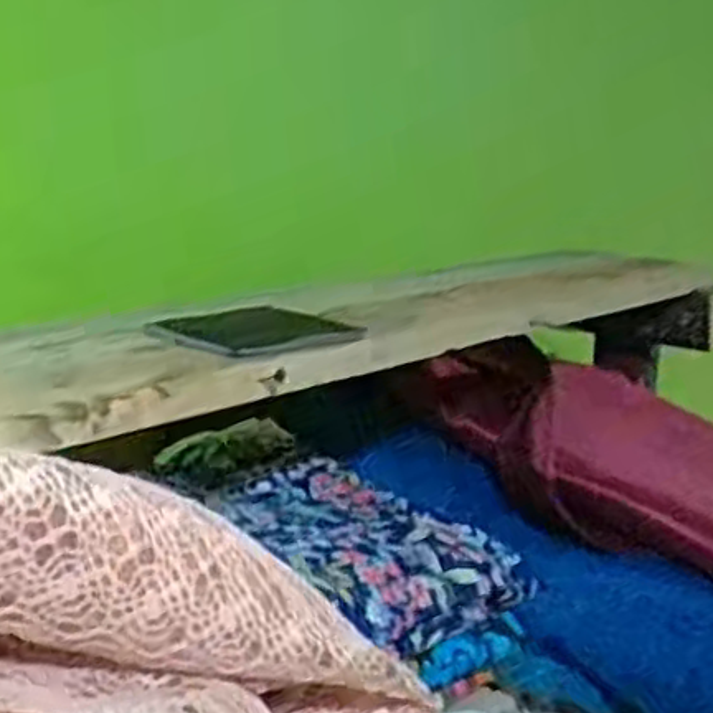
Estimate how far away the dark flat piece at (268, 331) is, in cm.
57.2
